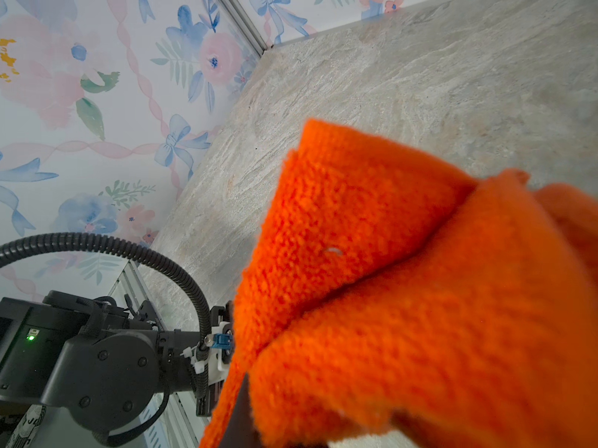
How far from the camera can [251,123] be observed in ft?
2.072

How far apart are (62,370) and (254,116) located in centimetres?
59.5

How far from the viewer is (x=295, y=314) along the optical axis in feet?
0.232

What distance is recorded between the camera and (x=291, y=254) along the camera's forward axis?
2.73 inches

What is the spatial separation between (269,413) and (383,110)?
438 mm

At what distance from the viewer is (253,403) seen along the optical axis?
0.063 metres

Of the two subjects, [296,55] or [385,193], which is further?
[296,55]

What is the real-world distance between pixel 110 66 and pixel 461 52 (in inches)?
27.90

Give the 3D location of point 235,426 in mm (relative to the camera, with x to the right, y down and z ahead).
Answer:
(-16, 46, 60)

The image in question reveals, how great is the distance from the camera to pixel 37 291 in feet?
1.865

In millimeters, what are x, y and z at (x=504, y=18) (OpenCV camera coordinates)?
(277, -260, 369)

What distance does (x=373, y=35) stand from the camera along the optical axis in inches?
19.92

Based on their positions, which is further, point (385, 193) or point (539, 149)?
point (539, 149)

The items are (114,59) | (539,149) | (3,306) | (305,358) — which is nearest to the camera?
(305,358)

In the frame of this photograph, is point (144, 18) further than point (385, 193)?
Yes

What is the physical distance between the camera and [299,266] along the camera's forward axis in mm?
69

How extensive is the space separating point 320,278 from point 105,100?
2.435ft

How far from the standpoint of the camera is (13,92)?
17.75 inches

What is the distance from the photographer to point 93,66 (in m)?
0.531

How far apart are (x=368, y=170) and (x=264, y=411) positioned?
0.062 m

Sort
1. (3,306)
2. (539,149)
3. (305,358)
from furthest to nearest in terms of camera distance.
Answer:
(539,149) > (3,306) > (305,358)

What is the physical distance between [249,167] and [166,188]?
32.6 cm

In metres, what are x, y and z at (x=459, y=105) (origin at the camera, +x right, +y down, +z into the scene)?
(0.209, -0.146, 0.352)
